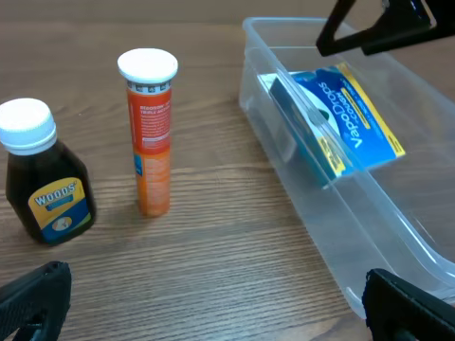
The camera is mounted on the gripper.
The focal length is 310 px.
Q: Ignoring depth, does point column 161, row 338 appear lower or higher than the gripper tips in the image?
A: lower
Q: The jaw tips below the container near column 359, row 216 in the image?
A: yes
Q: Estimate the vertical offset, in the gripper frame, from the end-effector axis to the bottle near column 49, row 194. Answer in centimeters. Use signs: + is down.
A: 2.9
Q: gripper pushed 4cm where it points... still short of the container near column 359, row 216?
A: yes
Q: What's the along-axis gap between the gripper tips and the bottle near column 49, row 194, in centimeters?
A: 10.1
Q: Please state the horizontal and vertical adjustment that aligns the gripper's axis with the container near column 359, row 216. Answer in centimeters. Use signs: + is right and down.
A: 9.5, 4.3
